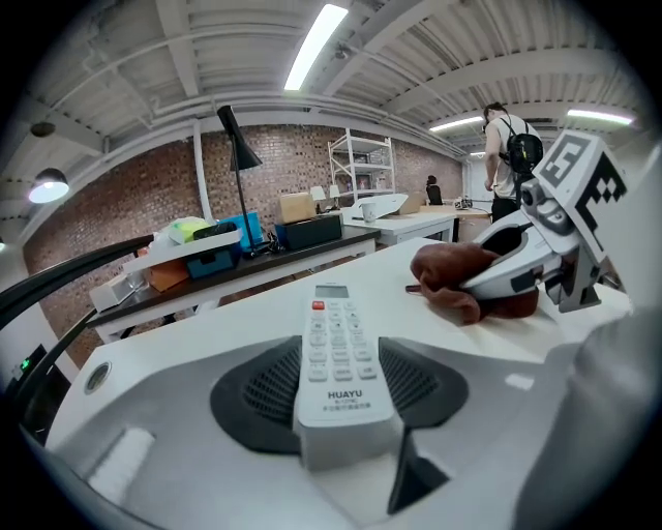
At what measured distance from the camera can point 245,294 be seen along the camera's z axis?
1.946m

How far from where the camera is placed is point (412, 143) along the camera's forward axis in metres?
3.524

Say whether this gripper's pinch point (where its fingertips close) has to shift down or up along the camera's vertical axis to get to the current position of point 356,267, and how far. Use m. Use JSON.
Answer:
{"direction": "up", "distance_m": 0.043}

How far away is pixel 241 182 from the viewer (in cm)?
206.6

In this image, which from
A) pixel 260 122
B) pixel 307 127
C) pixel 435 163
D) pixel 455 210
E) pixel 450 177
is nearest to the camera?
pixel 455 210

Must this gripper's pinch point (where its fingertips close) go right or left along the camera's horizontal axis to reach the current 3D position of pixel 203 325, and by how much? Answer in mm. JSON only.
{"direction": "left", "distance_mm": 190}

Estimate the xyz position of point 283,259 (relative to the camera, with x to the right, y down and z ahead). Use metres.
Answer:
(-0.155, -0.007, 0.454)

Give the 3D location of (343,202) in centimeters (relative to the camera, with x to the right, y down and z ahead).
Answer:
(15.6, -116.0, 295.3)

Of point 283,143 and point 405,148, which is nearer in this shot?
point 283,143

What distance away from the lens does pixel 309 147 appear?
2395 mm

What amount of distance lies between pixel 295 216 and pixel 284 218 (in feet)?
0.116

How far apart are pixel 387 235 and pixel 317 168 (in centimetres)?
256.0

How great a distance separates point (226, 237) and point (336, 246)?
0.339m

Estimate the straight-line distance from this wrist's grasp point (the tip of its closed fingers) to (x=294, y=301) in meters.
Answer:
0.116

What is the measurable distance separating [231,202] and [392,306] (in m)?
2.706

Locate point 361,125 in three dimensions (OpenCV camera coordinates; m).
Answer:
(0.537, -2.868, 2.679)

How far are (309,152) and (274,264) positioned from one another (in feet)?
9.114

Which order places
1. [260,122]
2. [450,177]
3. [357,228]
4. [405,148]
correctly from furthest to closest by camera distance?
1. [450,177]
2. [405,148]
3. [260,122]
4. [357,228]

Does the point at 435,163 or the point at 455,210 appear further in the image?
the point at 435,163

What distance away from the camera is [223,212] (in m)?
2.049

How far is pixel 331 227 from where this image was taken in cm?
53.9

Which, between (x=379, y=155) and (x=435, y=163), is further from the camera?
(x=435, y=163)

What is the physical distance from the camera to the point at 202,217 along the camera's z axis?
1.911 metres

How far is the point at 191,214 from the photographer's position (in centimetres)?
181.8

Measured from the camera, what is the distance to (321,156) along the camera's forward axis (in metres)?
2.537

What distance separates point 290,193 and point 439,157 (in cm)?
535.8

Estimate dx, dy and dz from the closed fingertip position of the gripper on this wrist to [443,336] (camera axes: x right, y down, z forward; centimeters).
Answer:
(8.9, 1.5, 0.8)
